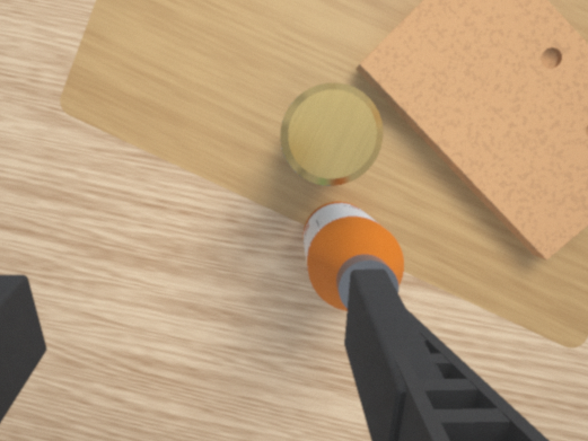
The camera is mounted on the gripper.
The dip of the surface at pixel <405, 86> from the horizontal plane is 0 degrees.
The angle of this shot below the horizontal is 81 degrees.
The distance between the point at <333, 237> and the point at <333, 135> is 6.2 centimetres.
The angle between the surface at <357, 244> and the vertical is 29 degrees.
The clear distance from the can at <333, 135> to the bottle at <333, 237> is 2.4 centimetres.
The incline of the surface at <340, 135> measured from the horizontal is 0 degrees.
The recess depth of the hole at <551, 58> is 0.6 centimetres.
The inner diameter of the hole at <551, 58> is 1.5 centimetres.
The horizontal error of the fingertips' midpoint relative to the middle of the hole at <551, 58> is 23.3 centimetres.
